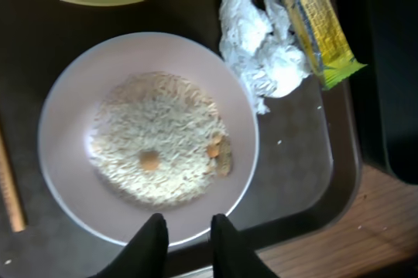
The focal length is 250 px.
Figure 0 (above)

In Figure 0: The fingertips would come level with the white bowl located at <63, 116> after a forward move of 6.0 cm.
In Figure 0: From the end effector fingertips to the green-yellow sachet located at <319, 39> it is 13.4 cm.
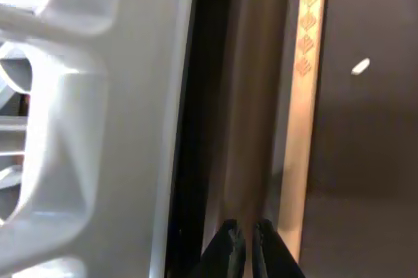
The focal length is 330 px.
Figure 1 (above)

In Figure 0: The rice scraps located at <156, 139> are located 8.1 cm from the end effector's fingertips.
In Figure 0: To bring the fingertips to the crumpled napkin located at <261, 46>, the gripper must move 5.0 cm right, 5.5 cm up and 10.4 cm forward.
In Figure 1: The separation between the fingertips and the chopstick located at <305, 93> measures 4.8 cm.
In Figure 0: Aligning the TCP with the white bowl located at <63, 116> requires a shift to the left.
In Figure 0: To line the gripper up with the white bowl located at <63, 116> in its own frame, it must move 2.3 cm up.
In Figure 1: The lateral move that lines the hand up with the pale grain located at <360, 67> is 3.5 cm right.
